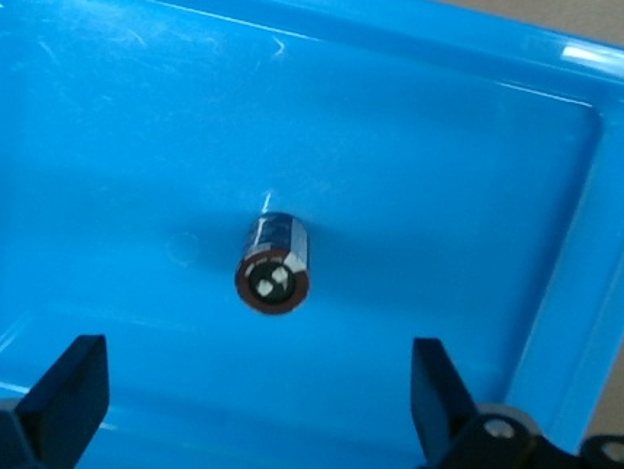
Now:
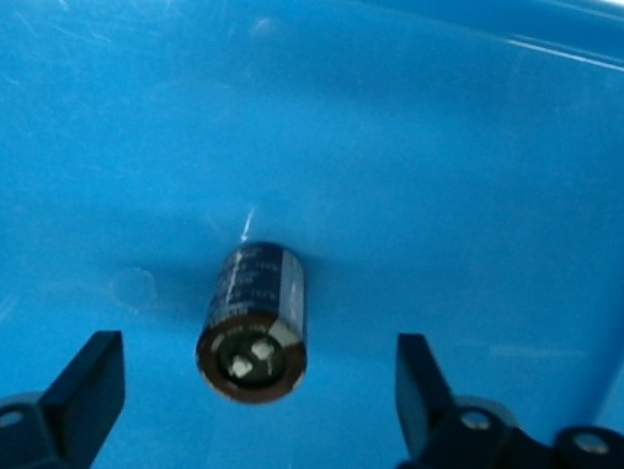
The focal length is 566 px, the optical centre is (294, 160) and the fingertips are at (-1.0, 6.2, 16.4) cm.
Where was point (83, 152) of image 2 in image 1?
[153, 147]
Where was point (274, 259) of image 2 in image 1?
[286, 222]
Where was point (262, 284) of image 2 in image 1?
[279, 234]
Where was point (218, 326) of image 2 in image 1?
[250, 258]
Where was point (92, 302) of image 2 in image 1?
[152, 256]
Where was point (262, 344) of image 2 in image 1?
[279, 271]
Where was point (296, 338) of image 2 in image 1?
[302, 266]
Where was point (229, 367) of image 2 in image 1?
[256, 287]
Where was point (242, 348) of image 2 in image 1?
[265, 274]
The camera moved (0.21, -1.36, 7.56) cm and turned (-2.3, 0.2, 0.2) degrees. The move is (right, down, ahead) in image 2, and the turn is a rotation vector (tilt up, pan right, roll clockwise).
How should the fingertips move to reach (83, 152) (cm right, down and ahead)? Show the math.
In image 1: (153, 147)
Lens distortion: small
Without the rotation = (153, 147) rotated by (2.3, -0.2, -0.2) degrees = (151, 125)
Parallax in x = 151 - 83 = 68 px
Pixels from centre = 151 - 294 = -143 px
Depth = (focal length * move right - pixels from centre * move ahead) / parallax = (566 * 0.21 - (-143) * 7.56) / 68 = (118.86 - (-1081.08)) / 68 = 1199.94 / 68 = 17.6 cm
Right of the camera = (x - centre x) * depth / focal length = (83 - 294) * 17.6 / 566 = -6.6 cm
Down from the camera = (y - centre y) * depth / focal length = (152 - 160) * 17.6 / 566 = -0.2 cm
Offset = (right, down, depth) - fingertips = (-6.6, -0.2, 17.6) - (-1.0, 6.2, 16.4) = (-5.6, -6.4, 1.2) cm
Between the fingers? no
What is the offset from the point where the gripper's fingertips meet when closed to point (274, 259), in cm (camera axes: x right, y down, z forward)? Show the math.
In image 1: (286, 222)
Lens distortion: small
Without the rotation = (286, 222) rotated by (2.3, -0.2, -0.2) degrees = (284, 199)
Parallax in y = 199 - 259 = -60 px
Pixels from centre = 199 - 160 = 39 px
Depth = (focal length * move down - pixels from centre * move ahead) / parallax = (566 * (-1.36) - 39 * 7.56) / (-60) = (-769.76 - 294.84) / (-60) = -1064.6 / (-60) = 17.7 cm
Right of the camera = (x - centre x) * depth / focal length = (274 - 294) * 17.7 / 566 = -0.6 cm
Down from the camera = (y - centre y) * depth / focal length = (259 - 160) * 17.7 / 566 = 3.1 cm
Offset = (right, down, depth) - fingertips = (-0.6, 3.1, 17.7) - (-1.0, 6.2, 16.4) = (0.4, -3.1, 1.3) cm
Between the fingers? no
